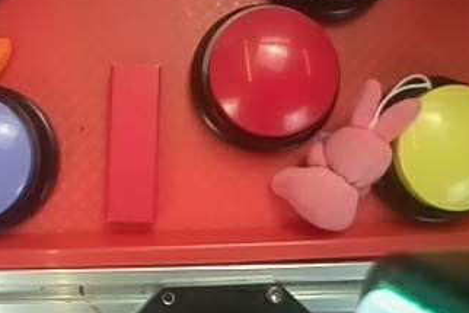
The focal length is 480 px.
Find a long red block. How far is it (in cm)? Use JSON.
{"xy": [134, 144], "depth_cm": 27.7}
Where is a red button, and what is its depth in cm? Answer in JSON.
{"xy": [267, 70], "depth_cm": 26.0}
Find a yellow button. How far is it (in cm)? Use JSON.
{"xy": [453, 144], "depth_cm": 26.0}
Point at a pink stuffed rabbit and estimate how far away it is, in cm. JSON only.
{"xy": [345, 169], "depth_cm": 26.4}
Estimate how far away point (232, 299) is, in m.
0.27
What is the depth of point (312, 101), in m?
0.26
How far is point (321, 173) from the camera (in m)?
0.27
